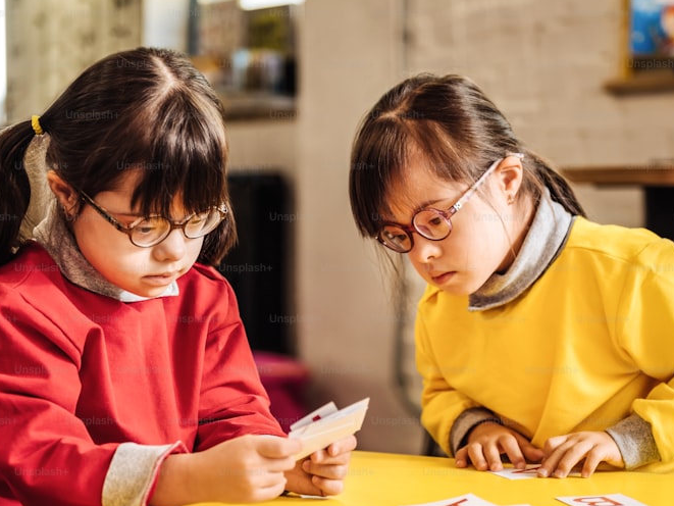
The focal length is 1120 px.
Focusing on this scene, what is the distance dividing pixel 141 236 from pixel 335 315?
2856mm

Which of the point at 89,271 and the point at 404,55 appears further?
the point at 404,55

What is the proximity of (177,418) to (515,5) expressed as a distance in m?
2.39

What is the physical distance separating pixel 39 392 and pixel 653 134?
2.30 metres

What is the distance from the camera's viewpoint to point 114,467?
112cm

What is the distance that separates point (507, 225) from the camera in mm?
1537

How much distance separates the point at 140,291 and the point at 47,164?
19cm

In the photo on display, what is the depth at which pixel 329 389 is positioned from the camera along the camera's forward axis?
4073 mm

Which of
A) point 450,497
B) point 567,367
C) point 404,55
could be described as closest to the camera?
point 450,497

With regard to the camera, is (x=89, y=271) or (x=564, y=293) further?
(x=564, y=293)

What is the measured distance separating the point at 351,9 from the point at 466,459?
2774 mm

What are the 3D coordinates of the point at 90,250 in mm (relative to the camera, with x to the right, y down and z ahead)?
(-273, -3, 1260)

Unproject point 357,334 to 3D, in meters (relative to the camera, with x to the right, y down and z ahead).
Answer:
(0.07, 0.29, 3.99)

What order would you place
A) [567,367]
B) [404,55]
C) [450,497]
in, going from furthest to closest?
[404,55] → [567,367] → [450,497]

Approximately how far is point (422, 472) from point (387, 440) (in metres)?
2.55

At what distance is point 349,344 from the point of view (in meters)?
4.02

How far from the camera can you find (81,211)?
126 cm

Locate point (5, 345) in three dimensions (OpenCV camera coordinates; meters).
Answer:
(-0.34, 0.09, 1.16)

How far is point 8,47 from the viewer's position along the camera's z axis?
5.63m

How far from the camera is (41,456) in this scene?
1.11 m

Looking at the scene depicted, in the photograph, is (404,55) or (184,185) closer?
(184,185)

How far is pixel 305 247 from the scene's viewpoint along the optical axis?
4.18m

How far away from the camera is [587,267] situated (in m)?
1.52
